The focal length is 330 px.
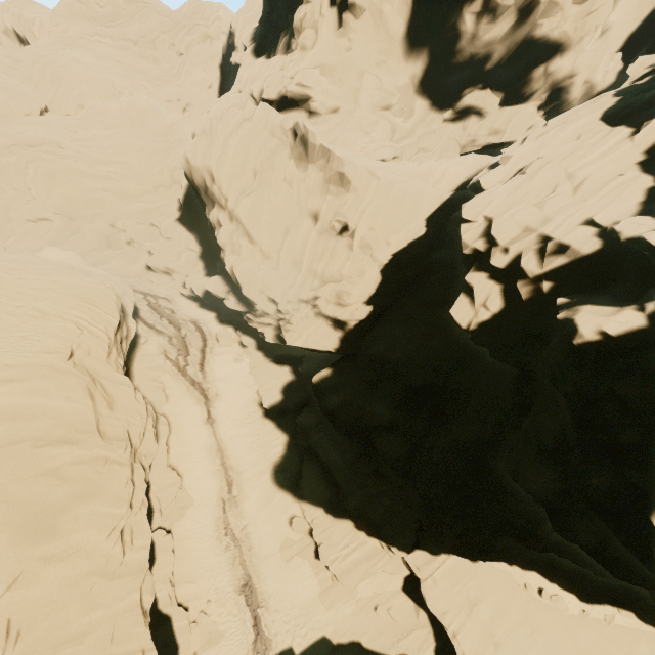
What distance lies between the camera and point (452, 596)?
17.9 meters

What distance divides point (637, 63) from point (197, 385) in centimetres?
3678

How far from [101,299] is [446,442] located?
62.7 ft

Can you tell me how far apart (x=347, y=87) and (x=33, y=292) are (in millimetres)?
22127

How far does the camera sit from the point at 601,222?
1079 centimetres

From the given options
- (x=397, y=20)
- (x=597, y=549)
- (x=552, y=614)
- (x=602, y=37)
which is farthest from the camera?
(x=602, y=37)

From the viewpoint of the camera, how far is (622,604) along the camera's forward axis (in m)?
18.8

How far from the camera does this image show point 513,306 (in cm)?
1192

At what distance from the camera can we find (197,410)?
2464cm

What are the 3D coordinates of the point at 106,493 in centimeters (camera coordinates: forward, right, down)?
(1200, -808, 609)

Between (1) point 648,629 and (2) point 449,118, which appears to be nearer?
(1) point 648,629

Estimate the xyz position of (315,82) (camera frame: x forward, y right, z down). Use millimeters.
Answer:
(20891, -751, -15635)

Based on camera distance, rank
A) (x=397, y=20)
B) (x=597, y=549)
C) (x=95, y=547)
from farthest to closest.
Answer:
(x=397, y=20)
(x=95, y=547)
(x=597, y=549)

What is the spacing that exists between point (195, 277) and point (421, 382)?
22.9 meters

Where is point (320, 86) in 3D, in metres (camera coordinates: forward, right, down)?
(21.27, -0.43, -15.65)

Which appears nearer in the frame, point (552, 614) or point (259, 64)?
point (552, 614)

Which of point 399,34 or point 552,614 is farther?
point 399,34

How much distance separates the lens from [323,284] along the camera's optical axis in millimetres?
22297

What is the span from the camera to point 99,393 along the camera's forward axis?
14430mm

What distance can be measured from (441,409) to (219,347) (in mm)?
19897

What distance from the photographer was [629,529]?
6.62 m

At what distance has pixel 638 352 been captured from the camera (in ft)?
23.8

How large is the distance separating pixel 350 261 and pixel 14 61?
5448 cm
